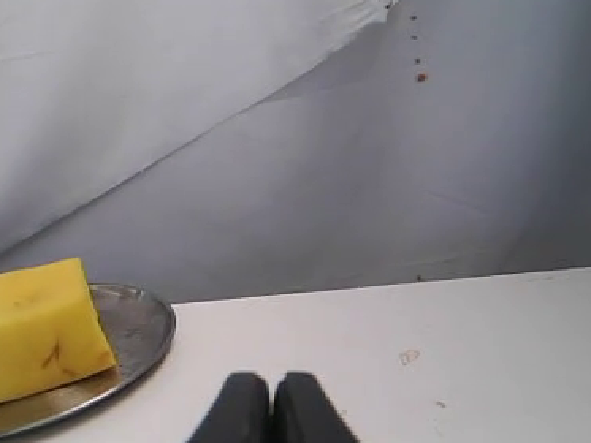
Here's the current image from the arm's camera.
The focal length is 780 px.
Can you see a sponge?

Yes.

